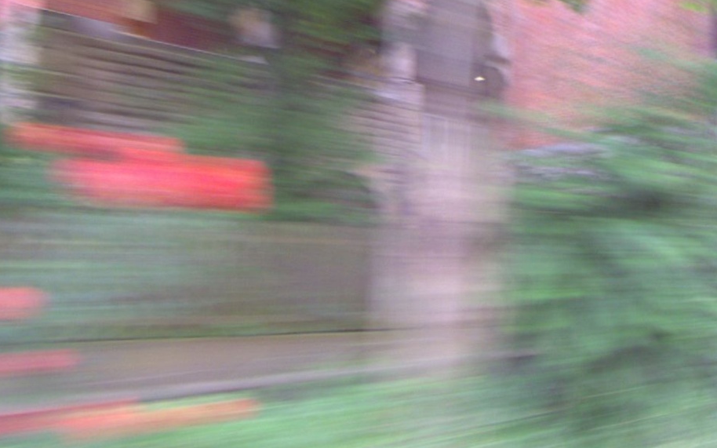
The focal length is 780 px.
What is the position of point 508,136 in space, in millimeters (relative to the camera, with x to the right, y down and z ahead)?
(955, -529, 4881)

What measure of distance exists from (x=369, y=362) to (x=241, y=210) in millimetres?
1931

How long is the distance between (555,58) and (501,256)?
1.25 meters

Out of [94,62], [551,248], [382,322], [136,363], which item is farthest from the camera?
[94,62]

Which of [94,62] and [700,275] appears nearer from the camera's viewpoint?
[700,275]

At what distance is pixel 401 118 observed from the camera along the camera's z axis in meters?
17.8

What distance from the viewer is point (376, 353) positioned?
25.5ft

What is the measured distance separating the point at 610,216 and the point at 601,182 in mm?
182

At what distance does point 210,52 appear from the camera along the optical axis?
26.2ft

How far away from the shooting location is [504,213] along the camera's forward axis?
167 inches

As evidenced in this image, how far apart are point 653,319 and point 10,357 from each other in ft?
14.9

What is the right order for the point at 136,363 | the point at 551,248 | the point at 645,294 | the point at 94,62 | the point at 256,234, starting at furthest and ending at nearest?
1. the point at 94,62
2. the point at 256,234
3. the point at 136,363
4. the point at 551,248
5. the point at 645,294

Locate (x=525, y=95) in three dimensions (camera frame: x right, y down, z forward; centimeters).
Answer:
(84, -62, 383)

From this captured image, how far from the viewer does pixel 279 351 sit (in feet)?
23.4

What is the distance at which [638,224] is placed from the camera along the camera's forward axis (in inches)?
157

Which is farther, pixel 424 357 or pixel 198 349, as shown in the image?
pixel 424 357

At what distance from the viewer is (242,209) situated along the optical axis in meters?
8.12

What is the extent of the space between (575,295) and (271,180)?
17.0 ft

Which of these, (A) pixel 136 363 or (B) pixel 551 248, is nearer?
(B) pixel 551 248

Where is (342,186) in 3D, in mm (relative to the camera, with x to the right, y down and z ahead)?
(-309, -769, 16808)

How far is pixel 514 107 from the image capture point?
12.0 feet

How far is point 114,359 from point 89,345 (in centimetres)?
23

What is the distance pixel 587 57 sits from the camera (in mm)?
4459
